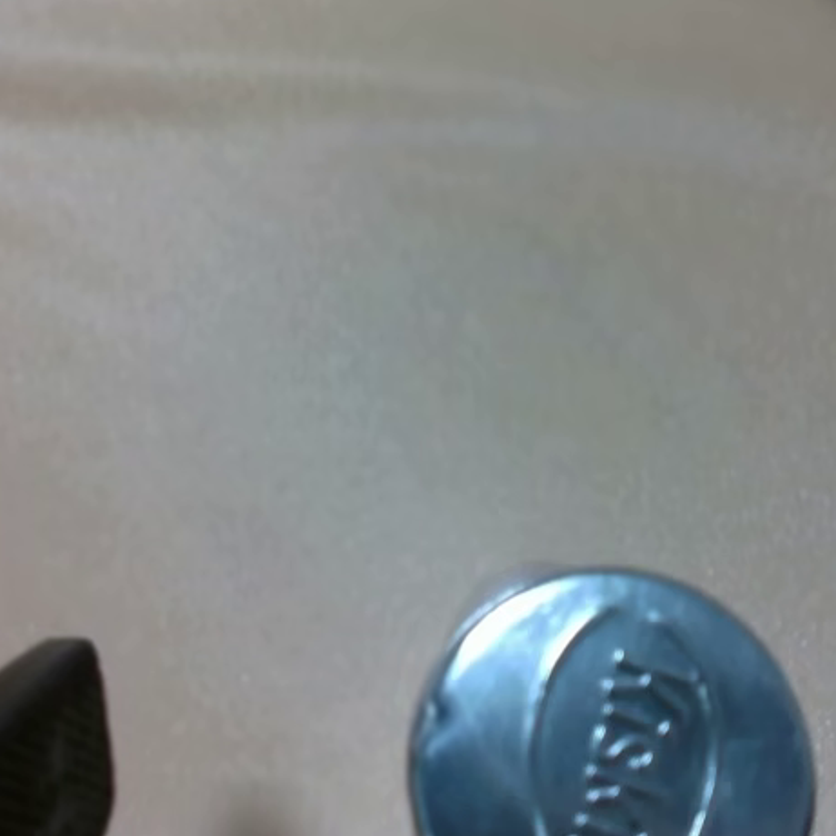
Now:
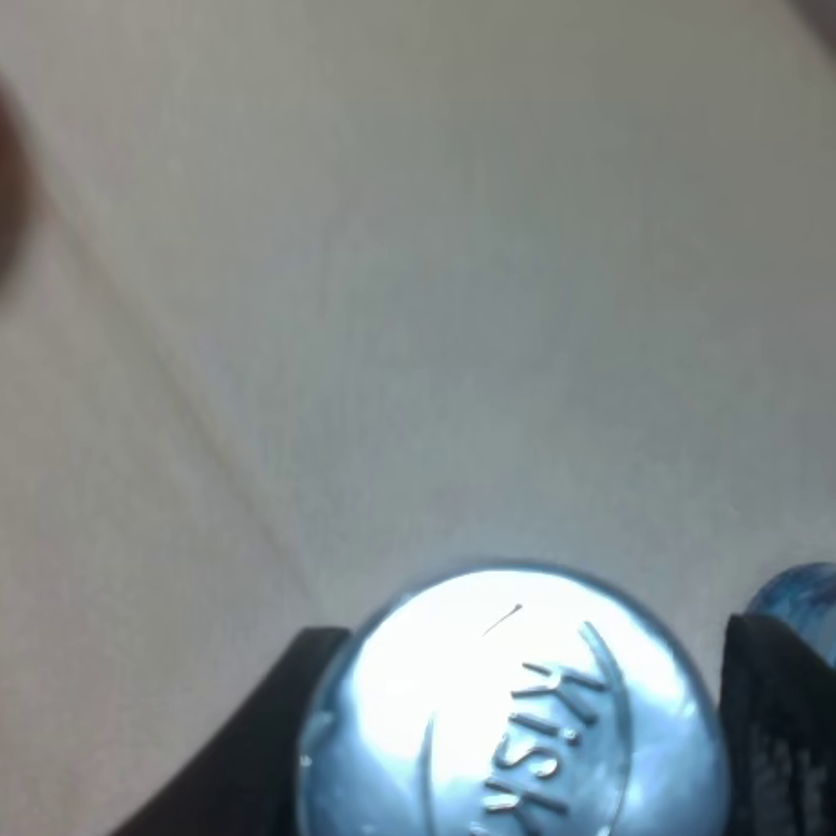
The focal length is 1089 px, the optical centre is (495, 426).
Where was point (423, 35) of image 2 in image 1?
[525, 354]
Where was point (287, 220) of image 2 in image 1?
[324, 676]
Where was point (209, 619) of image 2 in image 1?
out of view
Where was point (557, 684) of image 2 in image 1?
moved
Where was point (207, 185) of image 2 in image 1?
[192, 632]
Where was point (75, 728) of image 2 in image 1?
out of view
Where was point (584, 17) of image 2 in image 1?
[773, 299]
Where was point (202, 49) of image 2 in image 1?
[185, 416]
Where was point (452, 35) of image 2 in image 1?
[570, 349]
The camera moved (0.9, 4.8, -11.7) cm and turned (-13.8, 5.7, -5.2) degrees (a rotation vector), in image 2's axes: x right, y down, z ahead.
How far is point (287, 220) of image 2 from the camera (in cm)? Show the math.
In image 1: (324, 676)
Lens distortion: small
Without the rotation = (324, 676) rotated by (13.8, -5.7, 5.2) degrees = (206, 391)
Disparity in y = 391 - 220 = 171 px
Pixels from centre = 391 - 426 = -35 px
Depth = (focal length * move down - pixels from centre * move ahead) / disparity = (1089 * 4.8 - (-35) * (-11.7)) / 171 = (5227.2 - 409.5) / 171 = 4817.7 / 171 = 28.2 cm
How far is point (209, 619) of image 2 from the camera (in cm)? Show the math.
In image 1: out of view, so can't triangulate
Depth by eye ~ 27.7 cm
